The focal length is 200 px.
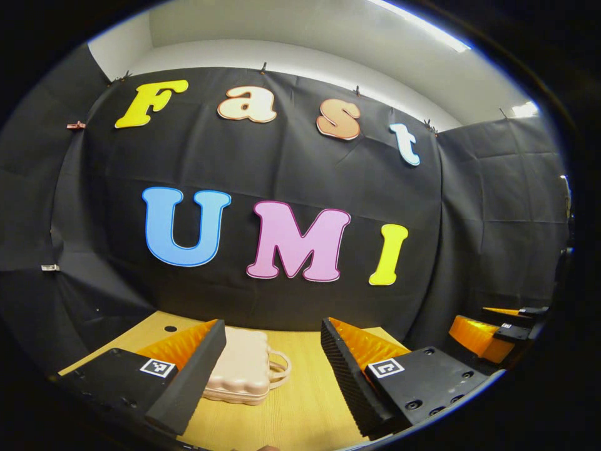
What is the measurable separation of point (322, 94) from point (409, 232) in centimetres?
79.5

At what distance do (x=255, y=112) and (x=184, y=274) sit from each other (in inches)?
29.09

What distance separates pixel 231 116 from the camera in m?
0.61

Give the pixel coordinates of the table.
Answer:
(306, 401)

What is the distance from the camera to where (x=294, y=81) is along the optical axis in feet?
2.24

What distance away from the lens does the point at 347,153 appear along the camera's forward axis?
73.6 centimetres

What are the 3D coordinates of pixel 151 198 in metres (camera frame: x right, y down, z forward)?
(-0.523, -0.113, 0.561)

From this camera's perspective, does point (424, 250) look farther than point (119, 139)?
Yes

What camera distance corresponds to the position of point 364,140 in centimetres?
75.9

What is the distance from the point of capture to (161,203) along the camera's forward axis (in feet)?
1.88

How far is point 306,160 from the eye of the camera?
68.5 cm

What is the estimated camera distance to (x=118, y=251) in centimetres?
53.6

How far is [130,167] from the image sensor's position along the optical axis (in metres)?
0.52

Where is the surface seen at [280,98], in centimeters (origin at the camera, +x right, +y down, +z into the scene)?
(-5.9, -58.8, 65.8)

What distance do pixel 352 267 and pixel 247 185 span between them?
1.717 ft

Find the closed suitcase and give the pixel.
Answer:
(243,370)

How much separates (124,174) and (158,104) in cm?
36.9

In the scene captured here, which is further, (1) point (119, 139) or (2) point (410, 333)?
(2) point (410, 333)
